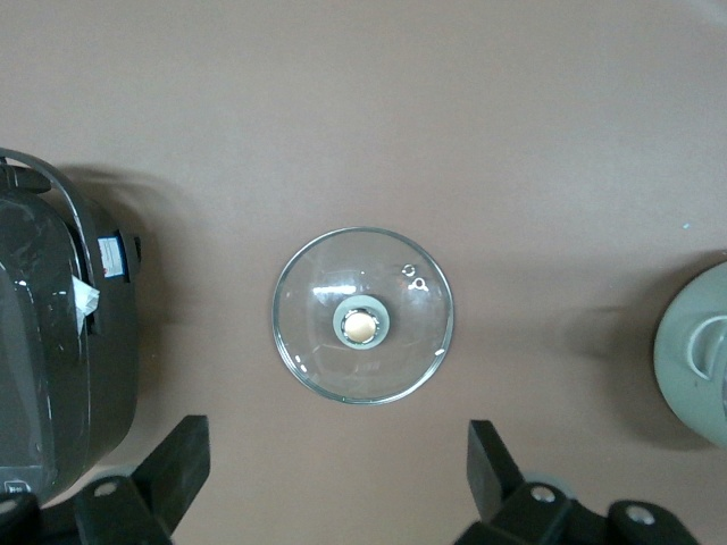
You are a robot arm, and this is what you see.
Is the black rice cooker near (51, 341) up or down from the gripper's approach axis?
Down

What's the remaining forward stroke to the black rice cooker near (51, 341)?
0.259 meters

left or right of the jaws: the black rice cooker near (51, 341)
Left

